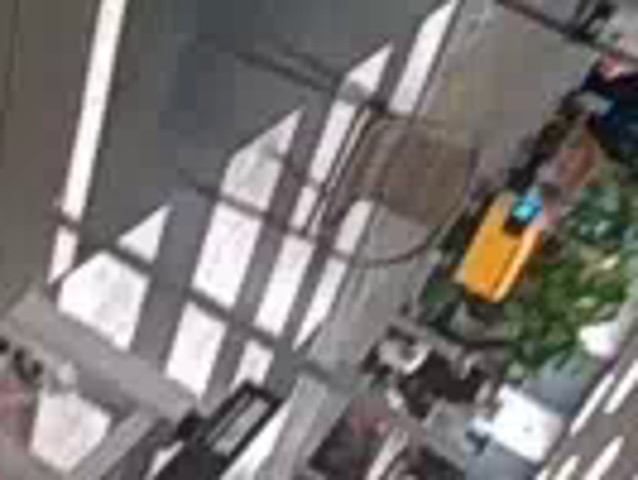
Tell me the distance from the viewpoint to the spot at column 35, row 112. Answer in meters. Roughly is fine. 0.79 m.
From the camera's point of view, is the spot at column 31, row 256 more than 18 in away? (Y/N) Y.
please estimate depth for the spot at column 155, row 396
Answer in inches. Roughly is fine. 80 in.
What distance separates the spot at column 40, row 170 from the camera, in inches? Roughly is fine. 33 in.
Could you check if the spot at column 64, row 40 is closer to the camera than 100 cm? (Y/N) Y.
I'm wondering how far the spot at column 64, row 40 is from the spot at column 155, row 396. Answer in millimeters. 1353 mm.
